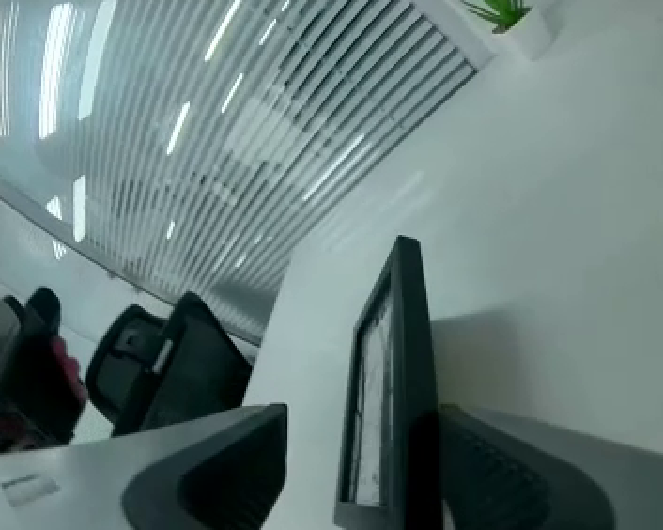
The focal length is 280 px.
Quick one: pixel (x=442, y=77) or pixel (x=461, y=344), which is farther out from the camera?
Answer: Farther: pixel (x=442, y=77)
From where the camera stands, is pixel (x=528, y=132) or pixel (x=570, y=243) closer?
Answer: Pixel (x=570, y=243) is closer.
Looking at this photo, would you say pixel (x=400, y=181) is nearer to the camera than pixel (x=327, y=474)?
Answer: No.
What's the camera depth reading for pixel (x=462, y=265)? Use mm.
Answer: It's roughly 201 millimetres from the lens.
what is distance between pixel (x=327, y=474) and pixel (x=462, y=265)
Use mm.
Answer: My estimate is 199 millimetres.
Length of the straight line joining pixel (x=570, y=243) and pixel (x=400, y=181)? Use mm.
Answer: About 261 millimetres, straight-line.
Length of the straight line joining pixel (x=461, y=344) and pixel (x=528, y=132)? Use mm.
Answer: About 193 millimetres apart.
